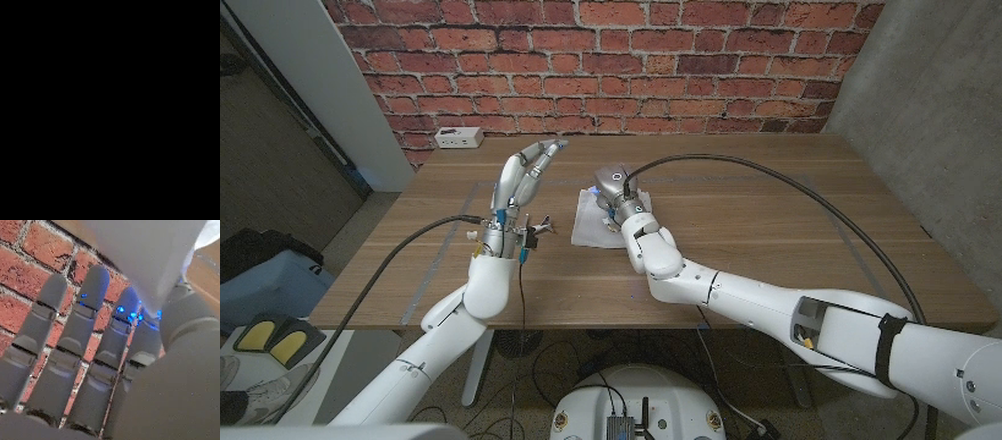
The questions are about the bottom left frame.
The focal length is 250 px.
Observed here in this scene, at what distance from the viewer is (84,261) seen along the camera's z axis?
0.541m

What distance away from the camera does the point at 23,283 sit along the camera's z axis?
1.635 feet

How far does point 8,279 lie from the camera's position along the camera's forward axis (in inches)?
19.15

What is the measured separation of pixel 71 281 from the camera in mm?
534

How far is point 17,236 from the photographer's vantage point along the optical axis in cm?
48.1

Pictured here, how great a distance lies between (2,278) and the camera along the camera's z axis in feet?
1.581

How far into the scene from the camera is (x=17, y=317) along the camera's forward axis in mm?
504

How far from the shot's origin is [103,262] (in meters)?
0.555
